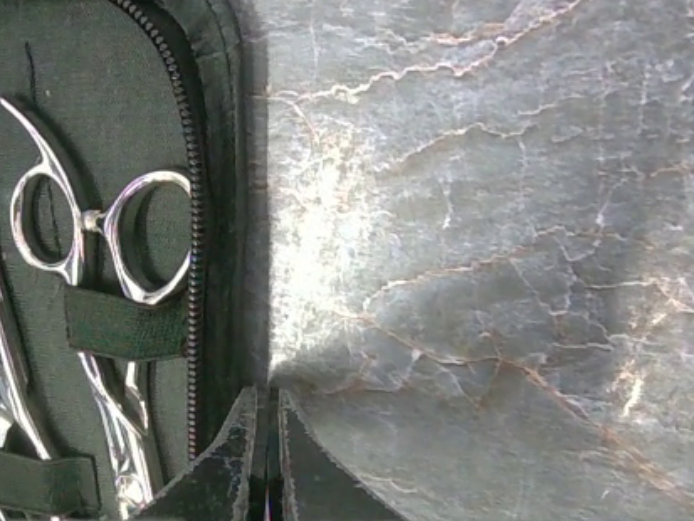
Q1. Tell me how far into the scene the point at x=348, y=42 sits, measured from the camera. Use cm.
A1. Depth: 13.6 cm.

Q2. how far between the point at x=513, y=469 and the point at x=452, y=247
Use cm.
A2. Approximately 4.8 cm.

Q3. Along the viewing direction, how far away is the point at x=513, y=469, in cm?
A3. It's roughly 13.7 cm from the lens.

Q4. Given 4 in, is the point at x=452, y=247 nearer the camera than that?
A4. No

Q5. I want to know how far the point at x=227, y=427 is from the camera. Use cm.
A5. Maybe 11.6 cm.

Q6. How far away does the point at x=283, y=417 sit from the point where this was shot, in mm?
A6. Roughly 123 mm.

